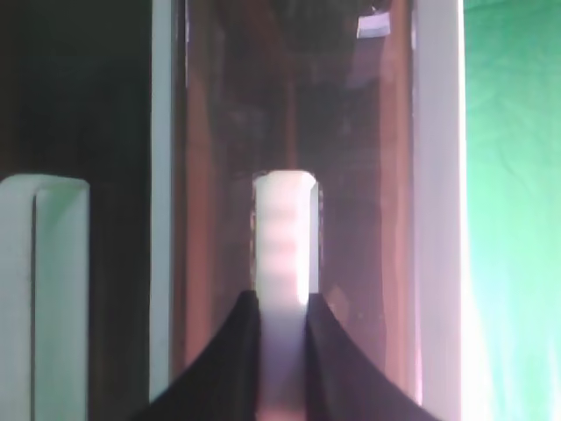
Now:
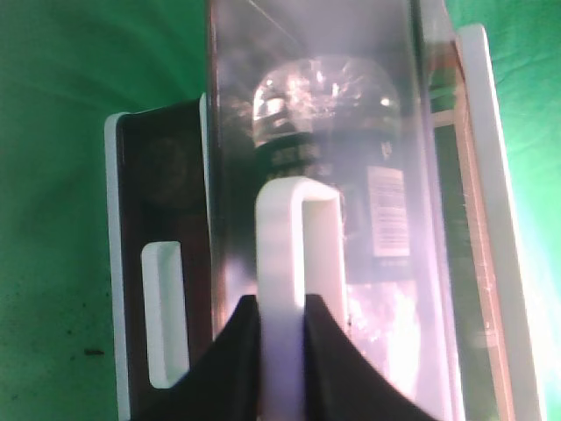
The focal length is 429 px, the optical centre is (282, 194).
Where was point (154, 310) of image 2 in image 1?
out of view
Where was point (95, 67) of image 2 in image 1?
out of view
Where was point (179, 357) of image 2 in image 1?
out of view
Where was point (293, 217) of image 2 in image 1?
moved
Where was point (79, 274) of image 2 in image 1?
out of view
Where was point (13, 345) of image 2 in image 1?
out of view
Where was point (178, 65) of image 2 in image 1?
out of view
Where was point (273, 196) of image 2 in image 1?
moved
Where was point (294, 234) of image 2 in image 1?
moved
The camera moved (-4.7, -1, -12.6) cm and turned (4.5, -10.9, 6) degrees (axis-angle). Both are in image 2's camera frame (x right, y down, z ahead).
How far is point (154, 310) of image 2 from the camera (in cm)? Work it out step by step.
In image 1: out of view, so can't triangulate
Depth by eye ≈ 29.6 cm
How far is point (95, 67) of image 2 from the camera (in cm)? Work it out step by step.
In image 1: out of view, so can't triangulate
Depth by eye ≈ 38.2 cm
